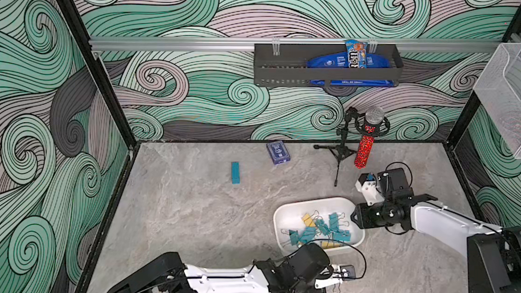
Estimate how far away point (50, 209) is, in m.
0.841
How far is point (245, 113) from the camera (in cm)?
118.5
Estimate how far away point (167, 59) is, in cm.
103.2
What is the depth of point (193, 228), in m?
1.009
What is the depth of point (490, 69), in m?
0.922
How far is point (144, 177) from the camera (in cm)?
113.8
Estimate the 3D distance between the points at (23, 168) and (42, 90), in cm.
19.6
